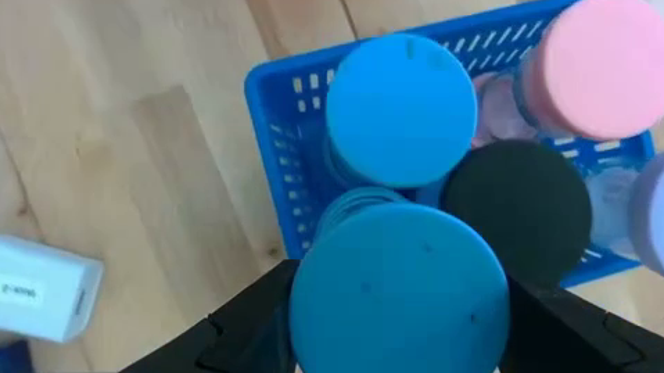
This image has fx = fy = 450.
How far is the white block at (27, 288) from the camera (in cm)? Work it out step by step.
Physical size ≈ 3.9 cm
Edge pixels: (17, 331), (39, 244)
Size in the image = √((39 - 17)² + (331 - 244)²) = 90 px
Depth = focal length · physical size / size in the image = 450 · 3.9 / 90 = 19.5 cm
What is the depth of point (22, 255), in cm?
19.6
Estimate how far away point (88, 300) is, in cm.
20.8
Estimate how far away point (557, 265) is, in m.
0.14
